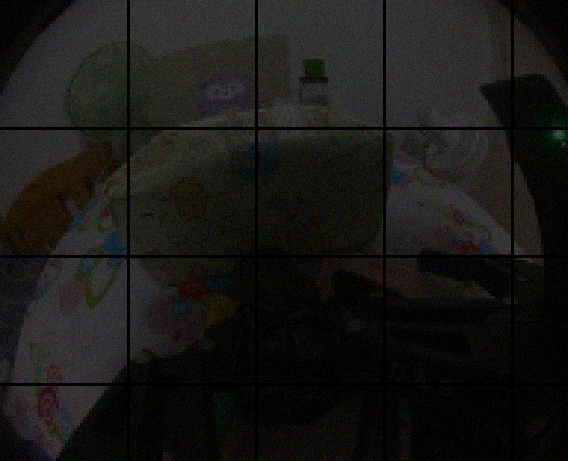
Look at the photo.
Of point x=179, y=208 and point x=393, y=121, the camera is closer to point x=179, y=208.
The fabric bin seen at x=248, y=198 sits 12.2 cm from the camera.
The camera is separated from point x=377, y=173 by 13.2 cm.
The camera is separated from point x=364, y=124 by 14.4 cm.
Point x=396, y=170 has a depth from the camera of 30.1 cm.
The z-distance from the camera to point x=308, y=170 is 11.9 cm.
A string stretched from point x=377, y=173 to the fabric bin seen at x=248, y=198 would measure 8.6 cm.
